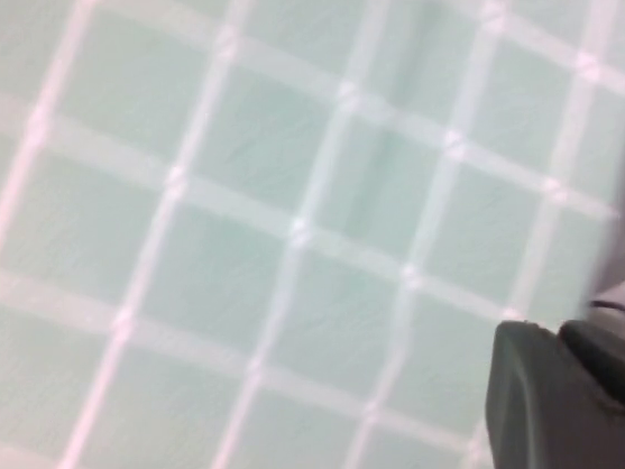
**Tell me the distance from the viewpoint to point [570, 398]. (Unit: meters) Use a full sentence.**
The range from the camera to point [570, 398] is 0.084 m.

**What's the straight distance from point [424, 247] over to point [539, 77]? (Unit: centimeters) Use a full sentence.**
The estimated distance from point [539, 77] to point [424, 247] is 6.6 cm.

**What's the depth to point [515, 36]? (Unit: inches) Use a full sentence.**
Point [515, 36] has a depth from the camera of 8.6 in.

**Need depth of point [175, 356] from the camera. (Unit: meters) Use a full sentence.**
Point [175, 356] lies at roughly 0.192 m from the camera.

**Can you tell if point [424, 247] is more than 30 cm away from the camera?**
No.

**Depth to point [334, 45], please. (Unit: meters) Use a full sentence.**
From the viewpoint of this photo, point [334, 45] is 0.204 m away.

